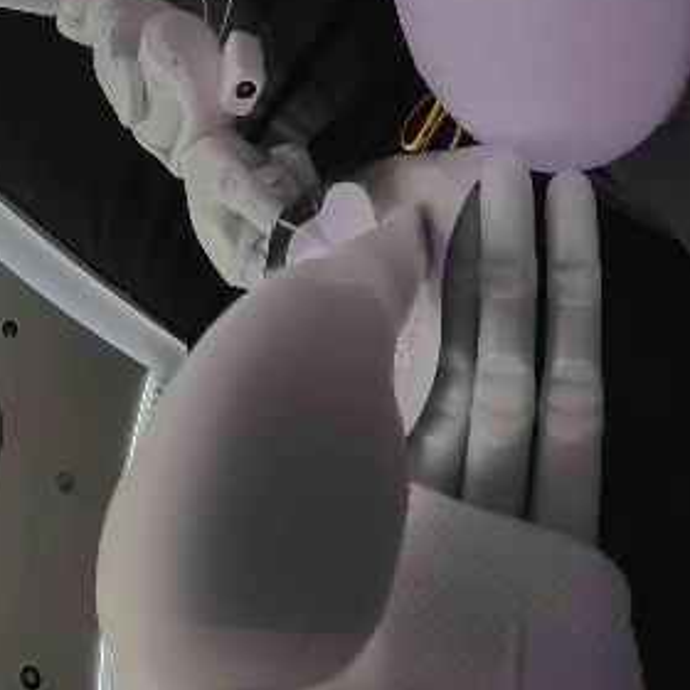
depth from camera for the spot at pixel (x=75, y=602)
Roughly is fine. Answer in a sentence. The photo places the spot at pixel (x=75, y=602) at a depth of 90 cm.
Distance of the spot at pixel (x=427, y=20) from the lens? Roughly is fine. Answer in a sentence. The estimated depth of the spot at pixel (x=427, y=20) from the camera is 12 cm.
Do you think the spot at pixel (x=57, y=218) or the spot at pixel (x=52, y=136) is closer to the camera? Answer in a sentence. Between the spot at pixel (x=57, y=218) and the spot at pixel (x=52, y=136), the one more in the foreground is the spot at pixel (x=52, y=136).
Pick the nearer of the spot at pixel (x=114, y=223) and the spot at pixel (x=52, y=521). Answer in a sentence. Between the spot at pixel (x=114, y=223) and the spot at pixel (x=52, y=521), the lens is nearest to the spot at pixel (x=52, y=521).
